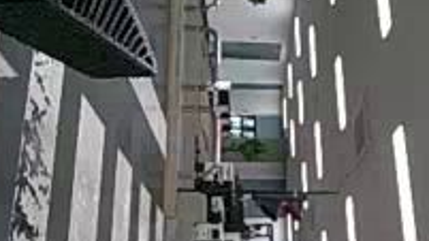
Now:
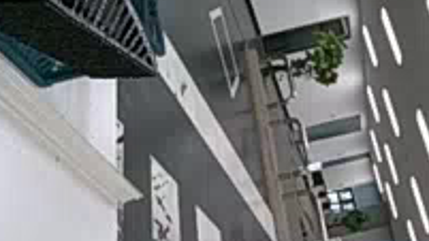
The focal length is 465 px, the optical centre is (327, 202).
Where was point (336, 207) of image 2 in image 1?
[236, 132]
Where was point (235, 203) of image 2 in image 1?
[128, 102]
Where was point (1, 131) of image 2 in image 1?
out of view
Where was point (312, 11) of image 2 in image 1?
out of view
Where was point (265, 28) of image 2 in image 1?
out of view
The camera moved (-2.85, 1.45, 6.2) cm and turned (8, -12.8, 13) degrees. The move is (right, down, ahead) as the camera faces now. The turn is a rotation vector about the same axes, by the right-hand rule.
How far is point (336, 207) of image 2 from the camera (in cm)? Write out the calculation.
In image 1: (236, 132)
Lens distortion: small
With the camera's turn undone = (236, 132) rotated by (-8, 12.8, -13) degrees = (335, 208)
Shift in x = 335 - 336 = -1 px, too small to triangulate
Depth ~ 1379.4 cm
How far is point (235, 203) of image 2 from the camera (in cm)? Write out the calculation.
In image 1: (128, 102)
Lens distortion: small
With the camera's turn undone = (128, 102) rotated by (-8, 12.8, -13) degrees = (234, 205)
Shift in y = 205 - 203 = 2 px, too small to triangulate
Depth ~ 486.9 cm
